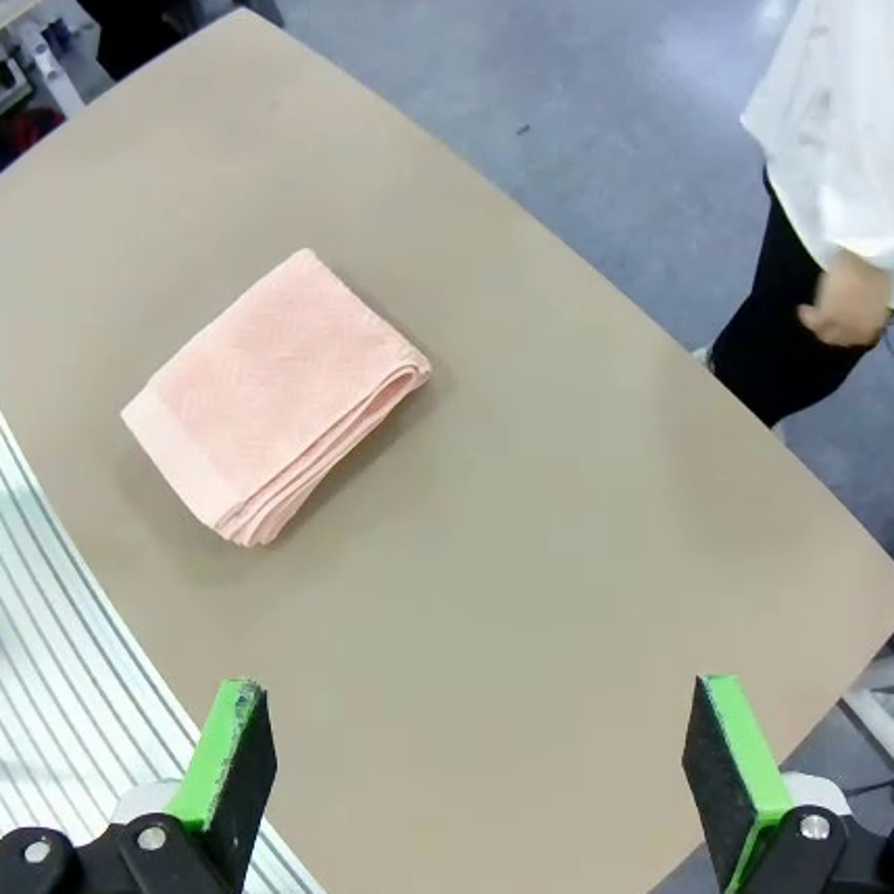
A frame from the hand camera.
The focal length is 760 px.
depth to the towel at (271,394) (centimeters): 67.4
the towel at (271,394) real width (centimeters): 24.5
